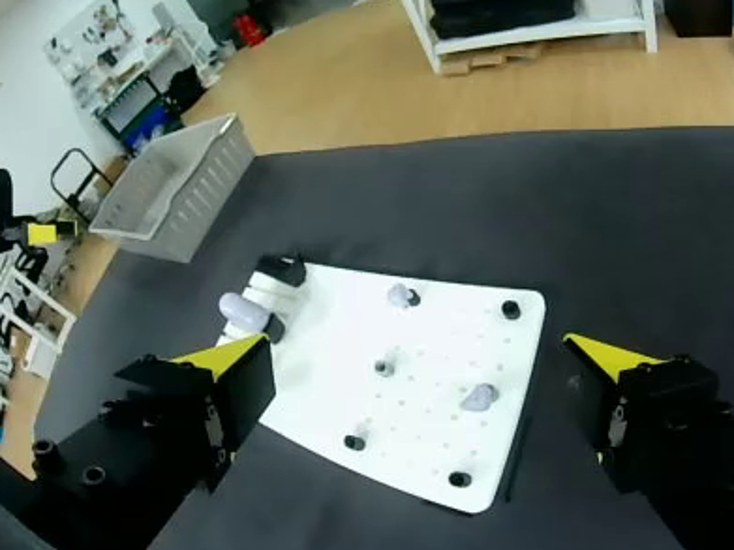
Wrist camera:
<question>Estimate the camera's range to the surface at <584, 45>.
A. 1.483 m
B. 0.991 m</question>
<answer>A.</answer>
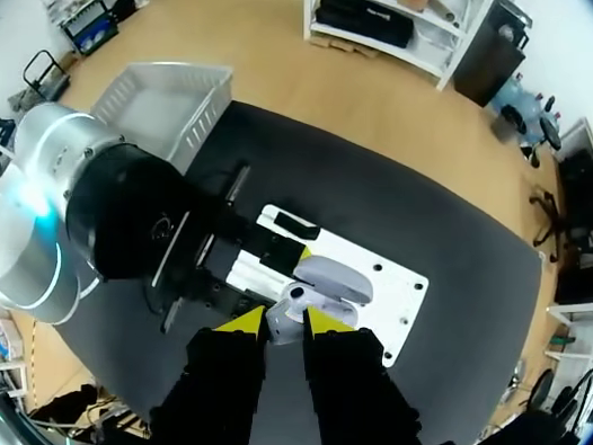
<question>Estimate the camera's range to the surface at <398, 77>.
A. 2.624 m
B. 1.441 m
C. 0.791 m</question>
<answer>B.</answer>
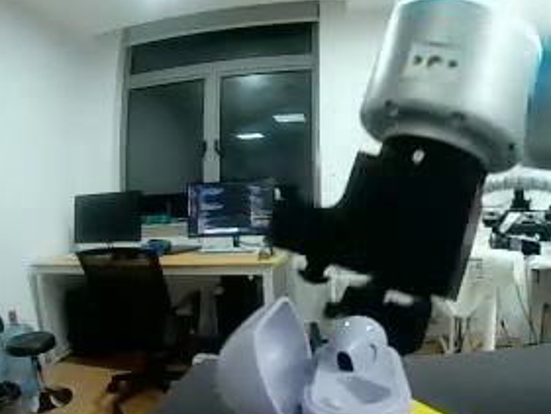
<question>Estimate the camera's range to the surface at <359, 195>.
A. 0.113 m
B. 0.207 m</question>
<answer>B.</answer>
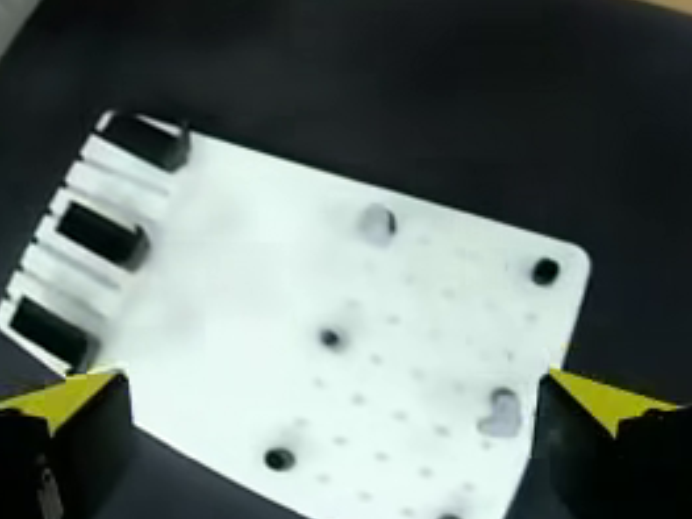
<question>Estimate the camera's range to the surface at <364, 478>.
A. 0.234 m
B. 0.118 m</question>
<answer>A.</answer>
